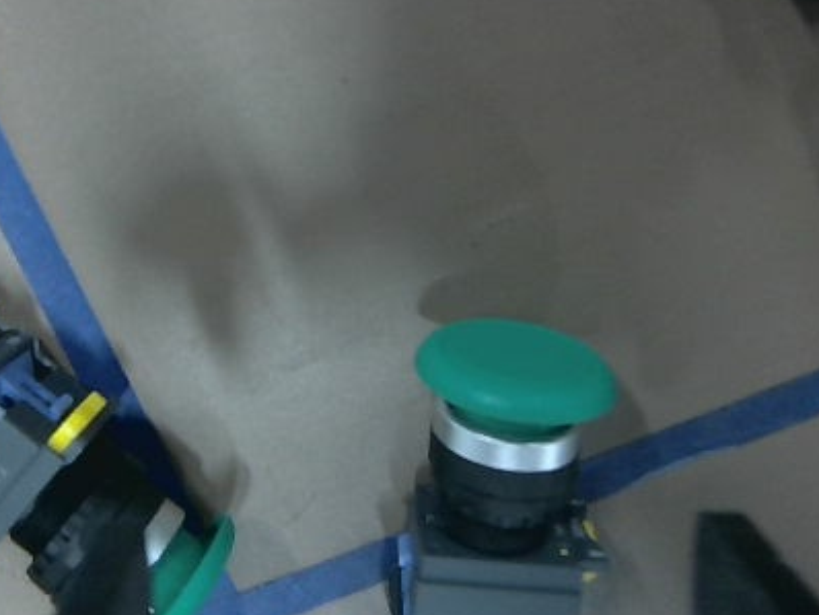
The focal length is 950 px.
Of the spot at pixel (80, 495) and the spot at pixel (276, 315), the spot at pixel (80, 495) is higher.
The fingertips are 50 mm off the table.
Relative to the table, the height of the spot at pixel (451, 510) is 23 mm.
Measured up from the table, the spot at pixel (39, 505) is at 28 mm.
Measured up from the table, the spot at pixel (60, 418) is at 20 mm.
